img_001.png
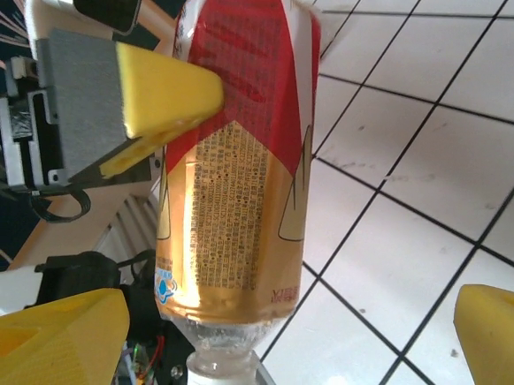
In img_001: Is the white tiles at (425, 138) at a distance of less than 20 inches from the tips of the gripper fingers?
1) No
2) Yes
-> 2
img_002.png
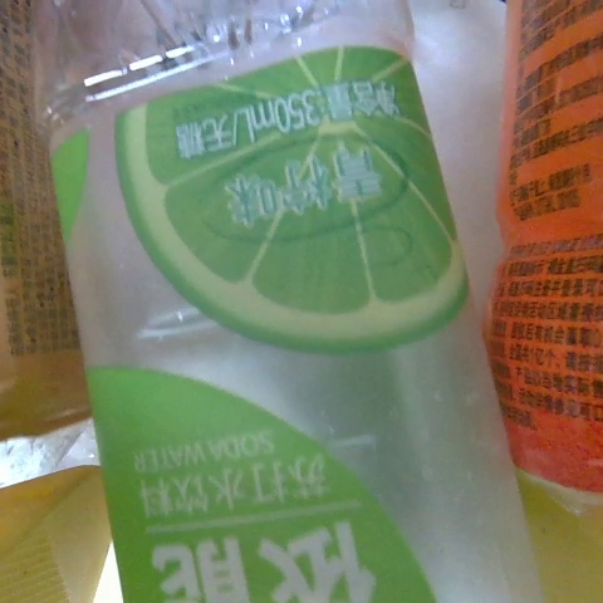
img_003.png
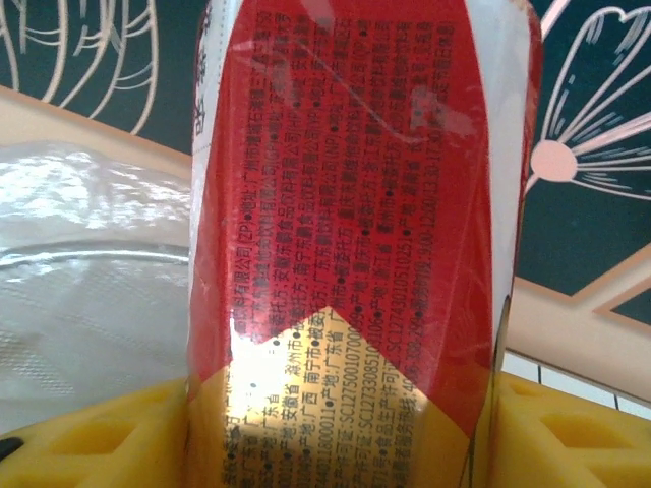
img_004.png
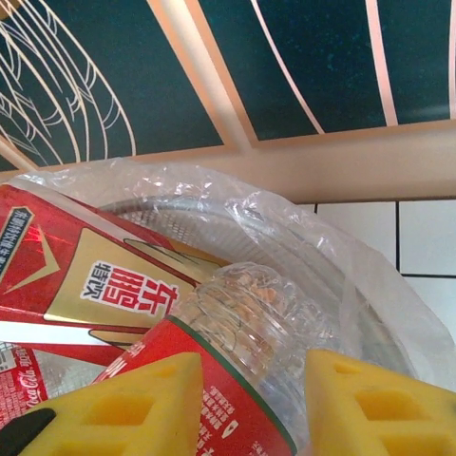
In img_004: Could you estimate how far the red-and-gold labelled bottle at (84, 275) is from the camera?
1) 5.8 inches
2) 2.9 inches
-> 1
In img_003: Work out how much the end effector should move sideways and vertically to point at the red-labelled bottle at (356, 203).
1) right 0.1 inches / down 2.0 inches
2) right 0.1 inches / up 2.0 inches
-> 2
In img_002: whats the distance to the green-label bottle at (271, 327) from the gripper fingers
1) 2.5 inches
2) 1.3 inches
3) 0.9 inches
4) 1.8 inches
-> 4
